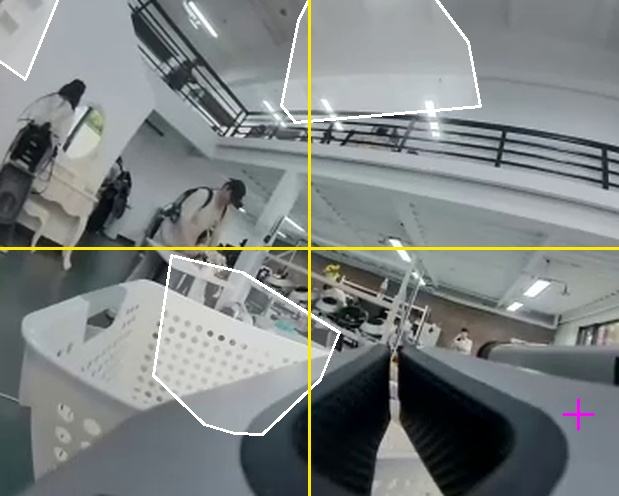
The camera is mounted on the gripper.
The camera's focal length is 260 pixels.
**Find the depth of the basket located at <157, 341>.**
34 cm from the camera.

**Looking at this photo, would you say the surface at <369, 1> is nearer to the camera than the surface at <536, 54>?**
No.

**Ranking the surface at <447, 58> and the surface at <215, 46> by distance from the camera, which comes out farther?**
The more distant is the surface at <215, 46>.

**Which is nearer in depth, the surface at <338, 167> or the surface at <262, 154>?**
Closer: the surface at <338, 167>

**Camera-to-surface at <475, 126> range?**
Estimated at 266 cm.

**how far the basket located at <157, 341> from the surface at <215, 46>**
I'd say 629 cm.

